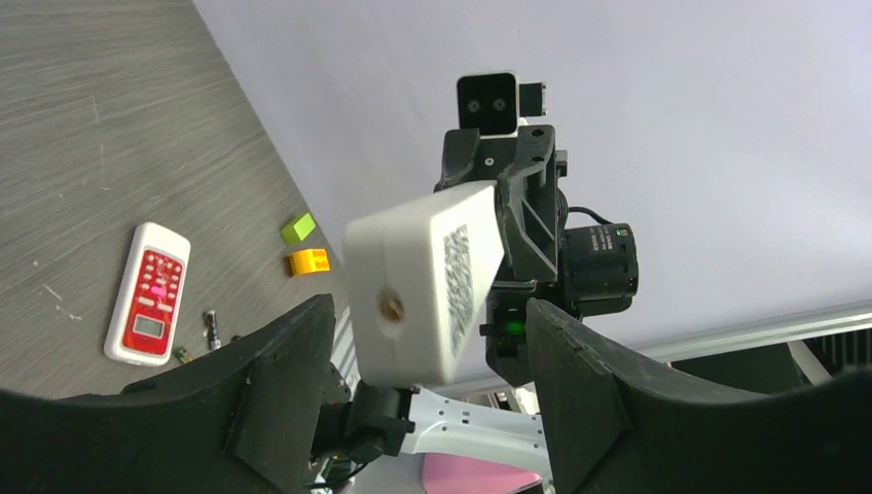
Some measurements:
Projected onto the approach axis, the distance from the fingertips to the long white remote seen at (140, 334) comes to 4.4in.
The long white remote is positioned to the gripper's left.
